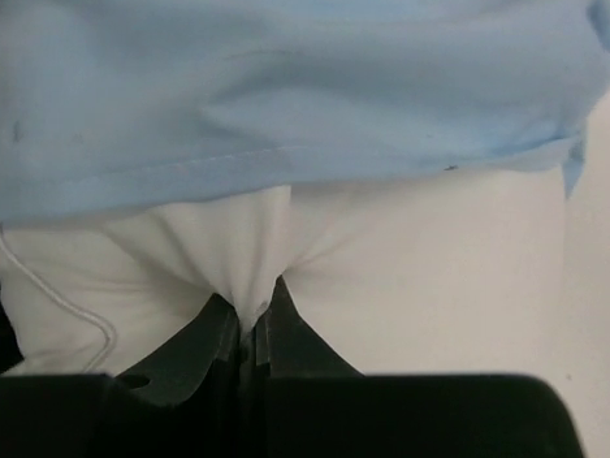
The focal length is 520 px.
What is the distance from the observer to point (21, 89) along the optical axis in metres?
0.13

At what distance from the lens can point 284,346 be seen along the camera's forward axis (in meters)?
0.09

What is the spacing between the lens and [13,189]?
12.7cm

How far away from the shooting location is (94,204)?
0.13 metres

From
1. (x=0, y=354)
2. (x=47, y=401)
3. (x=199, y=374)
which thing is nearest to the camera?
(x=47, y=401)

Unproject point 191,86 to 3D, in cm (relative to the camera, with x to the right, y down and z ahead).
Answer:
(-3.1, -3.9, 13.8)

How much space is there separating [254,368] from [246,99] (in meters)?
0.09

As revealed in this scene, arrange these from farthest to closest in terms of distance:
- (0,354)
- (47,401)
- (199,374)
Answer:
(0,354) > (199,374) > (47,401)

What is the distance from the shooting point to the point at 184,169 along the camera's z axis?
0.435 ft

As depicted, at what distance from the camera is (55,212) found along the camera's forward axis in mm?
126

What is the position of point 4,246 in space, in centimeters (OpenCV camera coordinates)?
(-7.8, 0.5, 12.9)

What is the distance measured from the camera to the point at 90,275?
5.18 inches

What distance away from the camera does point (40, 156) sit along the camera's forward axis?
0.419ft

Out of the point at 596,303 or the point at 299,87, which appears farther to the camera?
the point at 596,303

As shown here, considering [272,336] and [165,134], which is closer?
[272,336]

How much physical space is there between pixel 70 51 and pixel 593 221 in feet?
1.32

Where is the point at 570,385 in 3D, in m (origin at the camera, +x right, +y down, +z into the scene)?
(0.184, 0.109, 0.368)

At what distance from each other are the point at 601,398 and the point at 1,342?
0.37 metres

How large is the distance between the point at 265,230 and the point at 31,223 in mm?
61

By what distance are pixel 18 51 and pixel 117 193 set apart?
0.172ft

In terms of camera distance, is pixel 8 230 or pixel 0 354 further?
pixel 0 354

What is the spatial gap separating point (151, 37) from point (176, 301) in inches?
2.88

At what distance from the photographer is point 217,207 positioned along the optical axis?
12.7 centimetres
